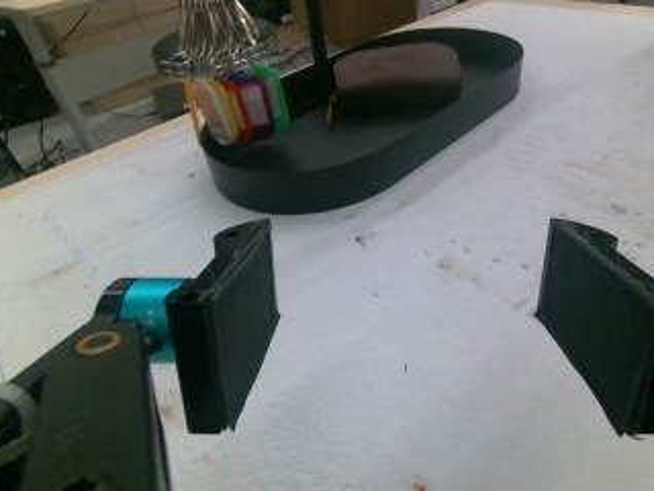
Q: Report the depth value at point (340, 119). A rough figure will do. Spell it out.
A: Three hundred seventy-one millimetres
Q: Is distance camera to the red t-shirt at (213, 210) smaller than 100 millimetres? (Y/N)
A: Not found
Q: Point to the tray.
A: (387, 154)
